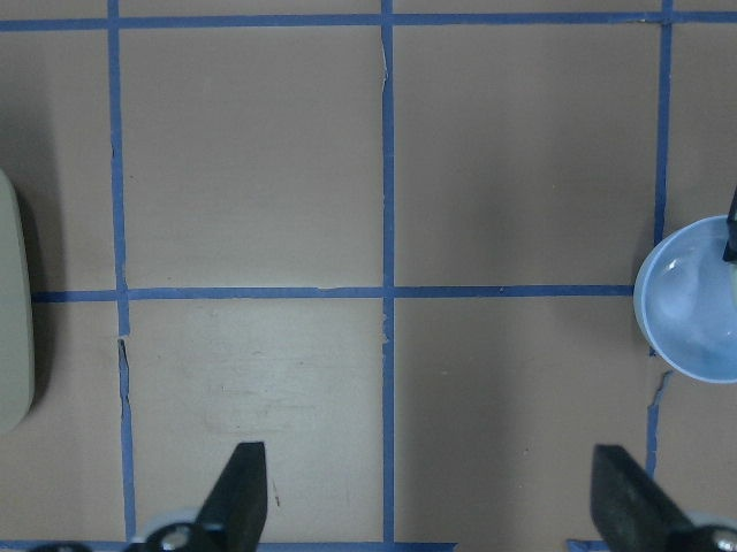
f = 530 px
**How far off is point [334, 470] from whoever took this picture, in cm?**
49.8

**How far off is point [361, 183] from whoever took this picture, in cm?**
47.7

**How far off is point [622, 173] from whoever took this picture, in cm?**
47.2

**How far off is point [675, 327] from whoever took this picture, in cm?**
47.4

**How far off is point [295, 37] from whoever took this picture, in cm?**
46.9

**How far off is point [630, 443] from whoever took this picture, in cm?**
49.0

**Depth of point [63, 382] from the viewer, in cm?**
49.8

